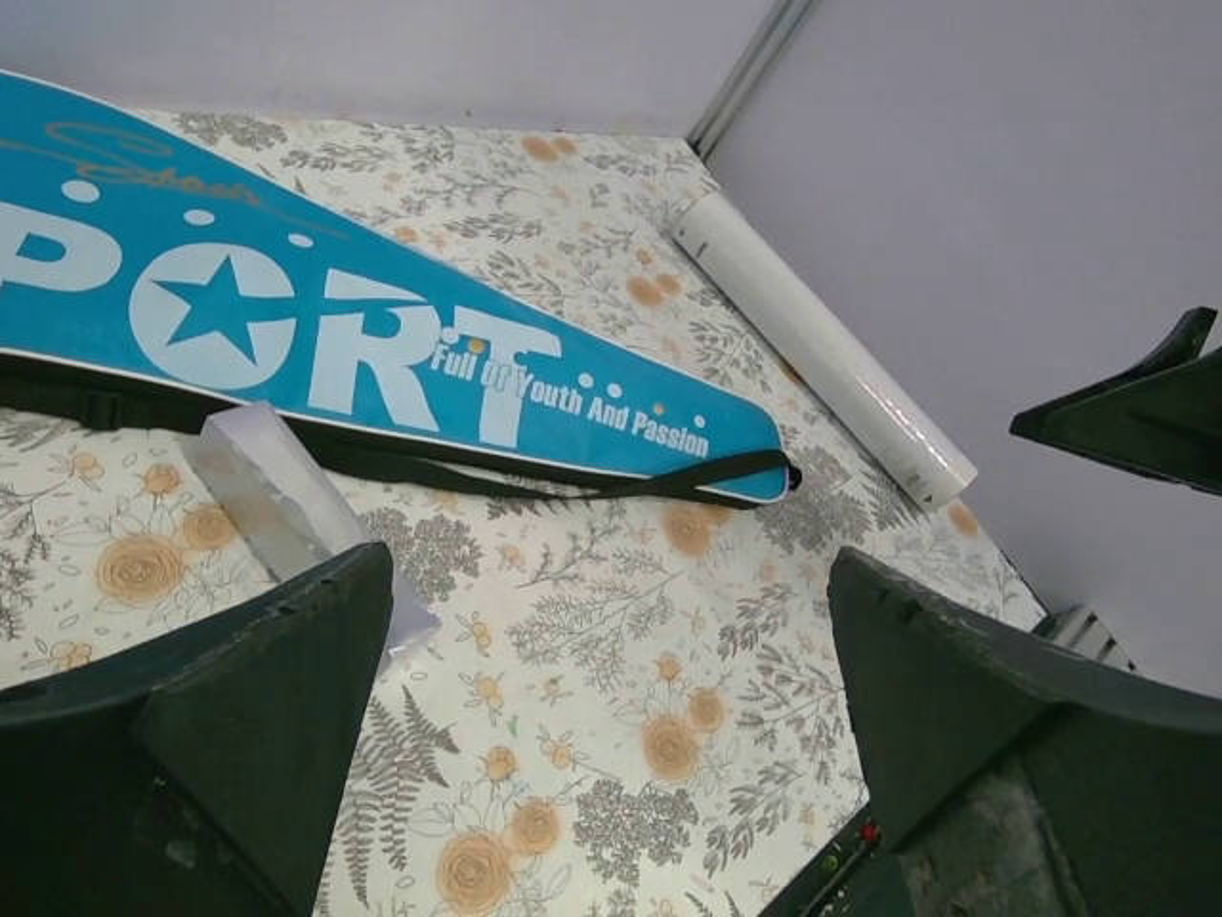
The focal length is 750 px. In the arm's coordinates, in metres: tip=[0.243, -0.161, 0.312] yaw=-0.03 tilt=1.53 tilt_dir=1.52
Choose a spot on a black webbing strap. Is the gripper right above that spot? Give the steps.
Black webbing strap: pixel (96, 400)
Where the gripper would land: (331, 838)
Error right in the picture ≈ -0.180 m
Error up in the picture ≈ 0.202 m
Picture right, in the arm's axes = (cos(yaw), sin(yaw)) = (cos(-0.03), sin(-0.03)) = (1.000, -0.030)
Picture up, in the arm's axes = (-sin(yaw), cos(yaw)) = (0.030, 1.000)
Move = error right × picture right + error up × picture up = -0.180 × (1.000, -0.030) + 0.202 × (0.030, 1.000) = (-0.174, 0.207) m
Target = tip + move = (0.243, -0.161) + (-0.174, 0.207) = (0.069, 0.046) m
Length of the move = √((-0.174)² + 0.207²) = 0.270 m
Lined up (within 0.02 m)? 0.270 ≥ 0.02, so no
